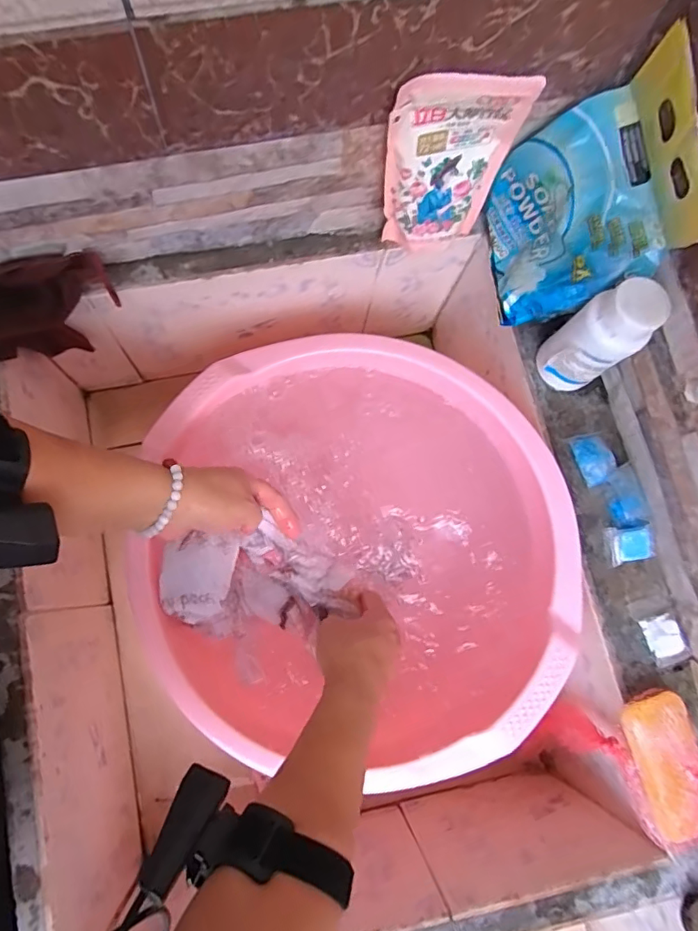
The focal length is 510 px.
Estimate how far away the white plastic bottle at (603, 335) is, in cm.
44.9
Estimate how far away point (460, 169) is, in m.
0.43
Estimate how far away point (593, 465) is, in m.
0.47
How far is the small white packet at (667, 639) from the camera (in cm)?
45.1
